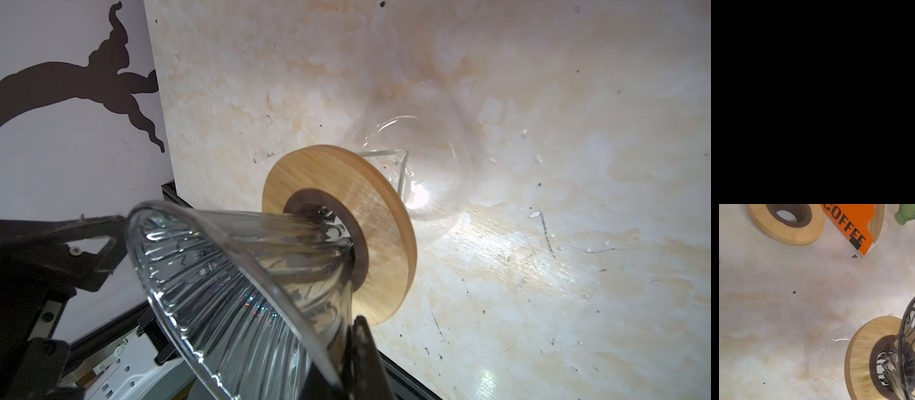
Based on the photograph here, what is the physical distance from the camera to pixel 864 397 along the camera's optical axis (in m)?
0.166

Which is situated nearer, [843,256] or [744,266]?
[744,266]

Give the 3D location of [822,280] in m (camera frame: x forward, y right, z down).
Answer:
(0.334, 0.011, -0.032)

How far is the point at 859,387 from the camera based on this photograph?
16.7cm

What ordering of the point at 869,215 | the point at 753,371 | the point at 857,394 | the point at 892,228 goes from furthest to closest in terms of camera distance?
the point at 892,228 > the point at 869,215 > the point at 753,371 > the point at 857,394

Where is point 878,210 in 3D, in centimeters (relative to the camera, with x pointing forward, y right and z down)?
(32.0, 9.8, -13.8)

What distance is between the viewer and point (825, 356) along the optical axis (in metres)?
0.295

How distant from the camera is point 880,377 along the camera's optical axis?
17.6cm

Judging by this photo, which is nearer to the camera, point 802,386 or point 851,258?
point 802,386

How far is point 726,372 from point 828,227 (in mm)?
248

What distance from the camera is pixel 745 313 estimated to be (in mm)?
289

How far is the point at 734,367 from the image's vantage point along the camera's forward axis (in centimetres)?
26.6

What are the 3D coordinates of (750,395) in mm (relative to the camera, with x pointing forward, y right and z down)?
(259, -68, 99)

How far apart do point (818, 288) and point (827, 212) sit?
0.133 metres

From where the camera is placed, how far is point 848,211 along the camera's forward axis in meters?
0.342

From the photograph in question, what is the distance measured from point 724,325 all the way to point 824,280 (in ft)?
0.450

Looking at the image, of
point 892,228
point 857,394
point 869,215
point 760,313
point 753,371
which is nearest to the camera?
point 857,394

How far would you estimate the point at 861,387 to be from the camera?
168 millimetres

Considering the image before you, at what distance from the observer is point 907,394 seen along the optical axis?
106 millimetres

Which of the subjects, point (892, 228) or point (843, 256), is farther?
point (892, 228)

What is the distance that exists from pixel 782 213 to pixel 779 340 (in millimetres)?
182

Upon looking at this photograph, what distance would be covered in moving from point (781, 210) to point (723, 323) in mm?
176

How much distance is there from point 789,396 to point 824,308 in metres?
0.120
